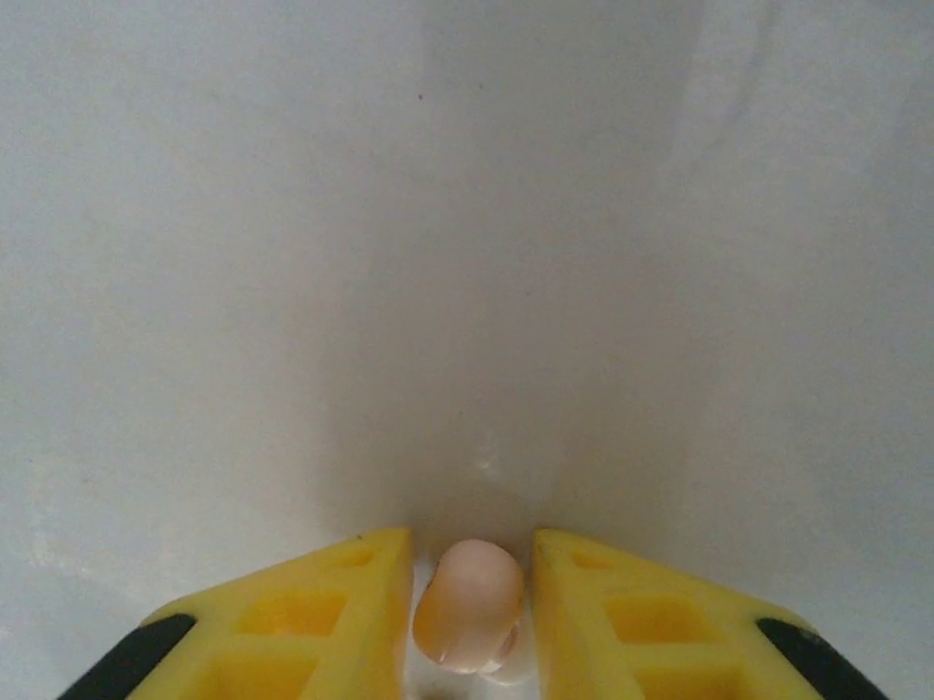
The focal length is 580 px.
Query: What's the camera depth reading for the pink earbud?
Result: 3.2 inches
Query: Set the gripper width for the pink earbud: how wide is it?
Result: 0.6 inches
